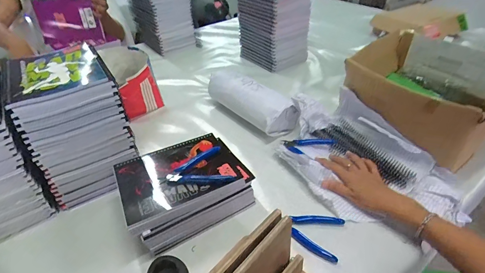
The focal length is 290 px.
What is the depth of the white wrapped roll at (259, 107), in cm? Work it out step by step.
Edge pixels: (212, 74), (294, 128)
True size parallel to the image plane: about 26.1 cm
Size in the image = sqrt((294 - 212)^2 + (128 - 74)^2) = 98 px
Distance from the camera = focal length * true size / size in the image = 290 * 26.1 / 98 = 77.2 cm
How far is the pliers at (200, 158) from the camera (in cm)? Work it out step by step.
Edge pixels: (159, 182), (220, 149)
True size parallel to the image plane: about 12.7 cm
Size in the image = sqrt((220 - 159)^2 + (182 - 149)^2) = 69 px
Distance from the camera = focal length * true size / size in the image = 290 * 12.7 / 69 = 53.4 cm
